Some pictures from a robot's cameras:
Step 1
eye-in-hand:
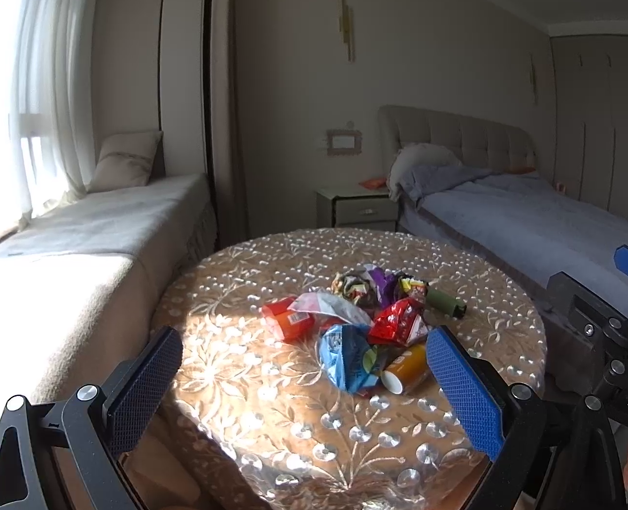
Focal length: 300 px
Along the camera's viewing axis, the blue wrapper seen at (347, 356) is 327 mm out.
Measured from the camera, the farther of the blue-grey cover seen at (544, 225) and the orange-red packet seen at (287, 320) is the blue-grey cover.
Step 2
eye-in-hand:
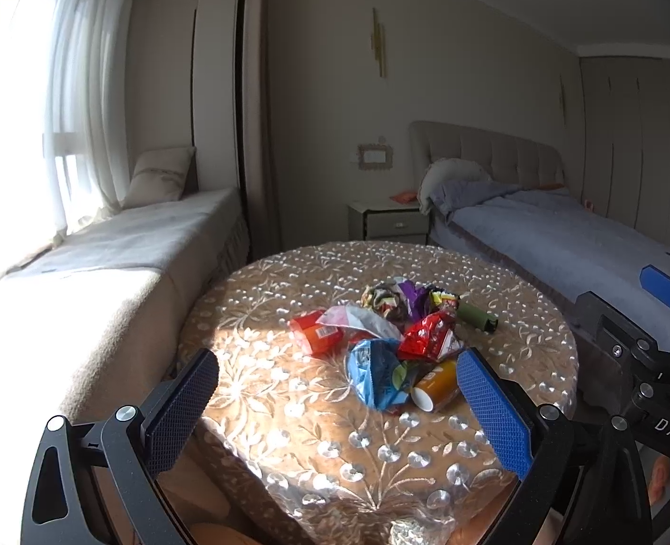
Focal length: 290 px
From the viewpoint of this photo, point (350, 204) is 2087 mm away.
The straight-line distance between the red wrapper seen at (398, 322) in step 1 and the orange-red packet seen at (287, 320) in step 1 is 164 mm.
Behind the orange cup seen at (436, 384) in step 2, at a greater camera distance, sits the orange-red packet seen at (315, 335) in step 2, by 105 mm.
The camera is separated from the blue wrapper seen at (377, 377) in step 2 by 307 mm.
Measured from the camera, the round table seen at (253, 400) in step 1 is 329 mm away.
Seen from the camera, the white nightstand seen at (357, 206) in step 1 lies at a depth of 1873 mm.
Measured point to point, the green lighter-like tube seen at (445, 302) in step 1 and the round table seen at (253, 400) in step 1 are 359 mm apart.
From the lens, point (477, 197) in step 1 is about 1557 mm away.
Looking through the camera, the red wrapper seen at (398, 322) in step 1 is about 350 mm away.
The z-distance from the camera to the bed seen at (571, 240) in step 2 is 1052 mm.
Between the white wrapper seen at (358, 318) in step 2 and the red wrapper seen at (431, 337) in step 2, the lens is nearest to the red wrapper.
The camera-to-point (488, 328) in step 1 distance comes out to 439 mm.
